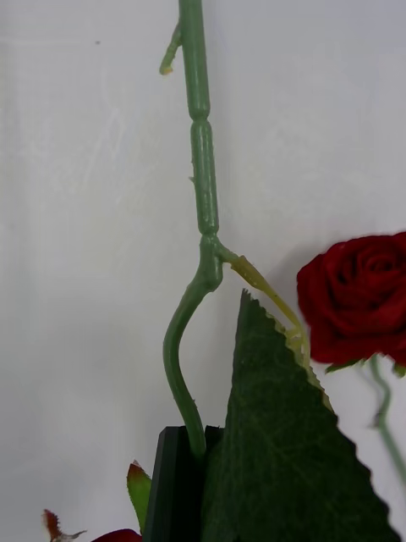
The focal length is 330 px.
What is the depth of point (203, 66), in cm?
18.0
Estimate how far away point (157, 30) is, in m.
0.176
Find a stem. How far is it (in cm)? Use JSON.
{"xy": [381, 418], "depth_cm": 24.8}
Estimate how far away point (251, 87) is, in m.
0.193
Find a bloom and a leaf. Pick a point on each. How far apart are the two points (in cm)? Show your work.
Bloom: at (359, 298), depth ≈ 16.9 cm
Leaf: at (139, 486), depth ≈ 19.5 cm
Offset in the image plane ≈ 16.4 cm
Depth offset = 19.5 - 16.9 = 2.6 cm
Straight-line distance = √(offset in the image plane² + depth offset²) = √(16.4² + 2.6²) = 16.6 cm
